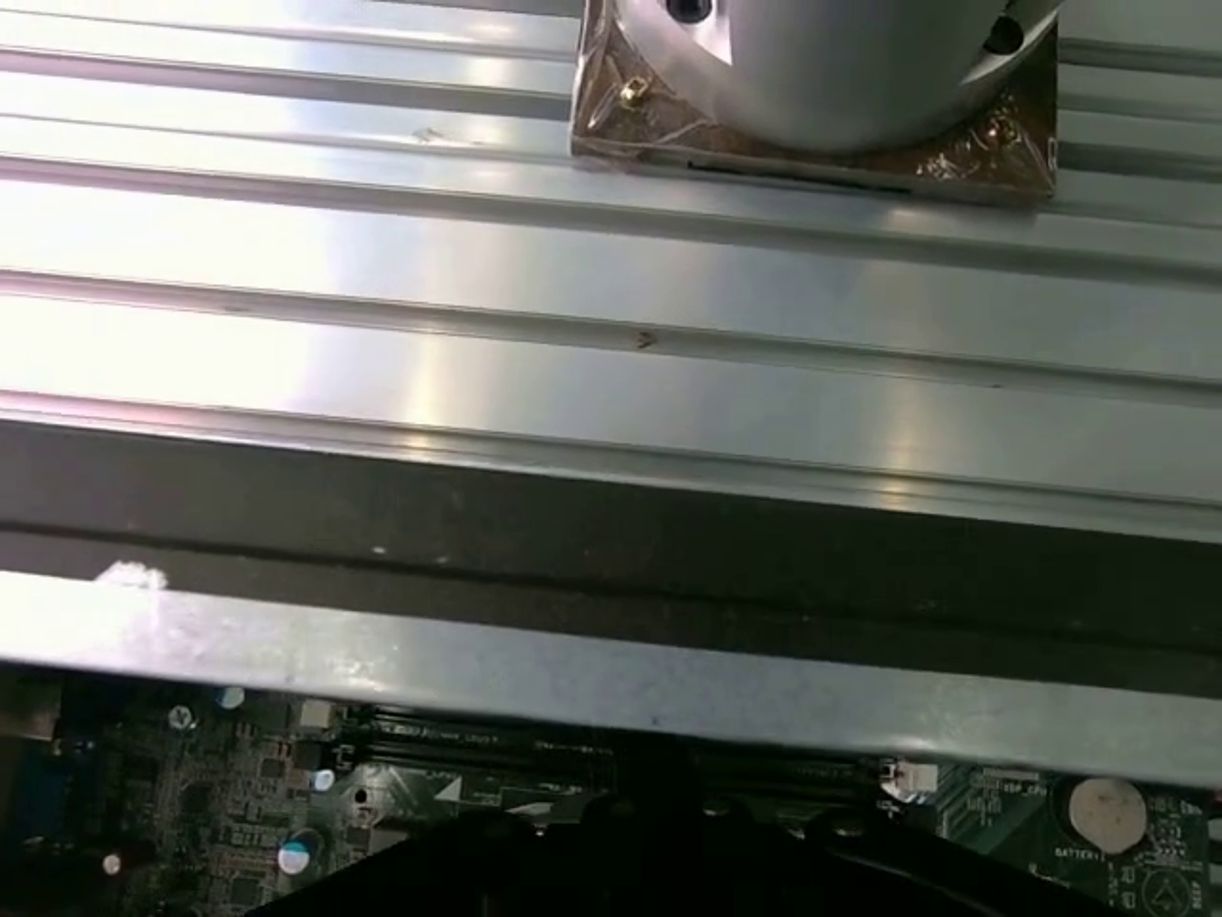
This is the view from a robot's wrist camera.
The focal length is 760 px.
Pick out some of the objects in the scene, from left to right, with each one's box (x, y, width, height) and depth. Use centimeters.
- green circuit board: [65, 686, 521, 231]; 19.6 cm
- brown square plate: [571, 0, 487, 206]; 24.7 cm
- silver metal cylinder: [617, 0, 447, 153]; 21.7 cm
- green circuit board: [932, 766, 279, 151]; 19.7 cm

